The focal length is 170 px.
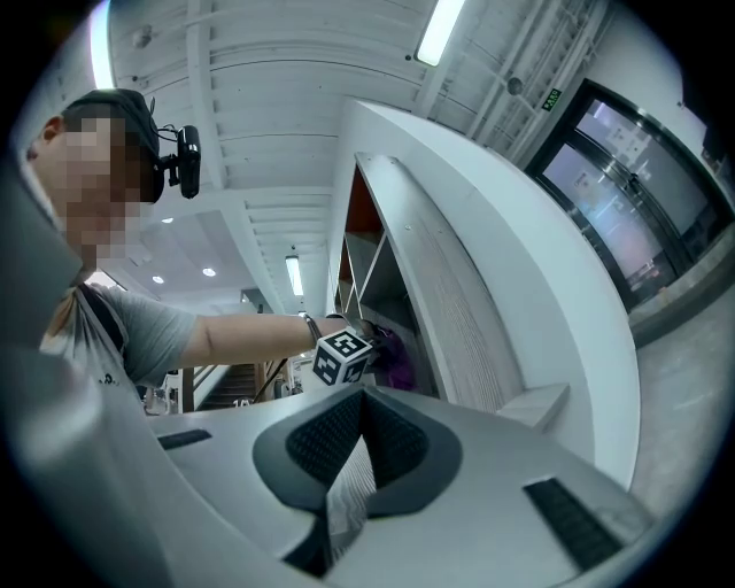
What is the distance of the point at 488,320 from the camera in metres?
0.208

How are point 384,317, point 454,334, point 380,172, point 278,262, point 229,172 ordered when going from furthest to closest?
point 278,262 > point 229,172 > point 384,317 > point 380,172 > point 454,334

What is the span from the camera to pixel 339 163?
1491 mm

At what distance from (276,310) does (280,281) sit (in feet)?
4.178

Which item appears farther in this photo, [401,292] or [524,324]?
[401,292]

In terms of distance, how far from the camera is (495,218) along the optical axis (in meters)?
0.219

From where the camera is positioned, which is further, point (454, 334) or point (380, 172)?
point (380, 172)

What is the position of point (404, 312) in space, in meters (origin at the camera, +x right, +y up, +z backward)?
(0.108, -0.052, -0.484)

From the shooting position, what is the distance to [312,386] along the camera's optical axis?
150.9 centimetres

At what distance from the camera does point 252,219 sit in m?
2.137

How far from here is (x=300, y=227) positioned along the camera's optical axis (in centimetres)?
253.8

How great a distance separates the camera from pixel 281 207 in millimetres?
2136

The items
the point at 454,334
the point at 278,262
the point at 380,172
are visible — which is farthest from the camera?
the point at 278,262

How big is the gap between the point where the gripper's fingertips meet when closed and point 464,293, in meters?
0.191

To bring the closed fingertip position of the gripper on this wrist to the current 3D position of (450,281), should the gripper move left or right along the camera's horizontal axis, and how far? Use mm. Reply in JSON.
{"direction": "right", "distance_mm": 123}

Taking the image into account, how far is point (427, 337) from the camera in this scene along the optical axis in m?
0.180

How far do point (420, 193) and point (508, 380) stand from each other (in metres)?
0.382

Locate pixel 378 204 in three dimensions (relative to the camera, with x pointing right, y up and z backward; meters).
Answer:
(0.020, 0.157, -0.280)

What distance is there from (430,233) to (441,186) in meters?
0.147

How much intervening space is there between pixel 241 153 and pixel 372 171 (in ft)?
6.925

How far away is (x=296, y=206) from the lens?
85.93 inches

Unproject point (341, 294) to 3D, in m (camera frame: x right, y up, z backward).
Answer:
(-0.124, 0.001, -0.833)

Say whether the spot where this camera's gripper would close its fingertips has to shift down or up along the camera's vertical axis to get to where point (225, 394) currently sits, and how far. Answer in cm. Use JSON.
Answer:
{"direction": "down", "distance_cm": 218.1}

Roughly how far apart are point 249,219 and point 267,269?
46.31 inches

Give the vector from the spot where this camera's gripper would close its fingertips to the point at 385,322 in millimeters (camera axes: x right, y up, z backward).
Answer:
(57, -22, -355)

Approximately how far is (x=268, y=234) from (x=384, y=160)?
8.843ft

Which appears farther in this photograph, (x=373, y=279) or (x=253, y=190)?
(x=253, y=190)
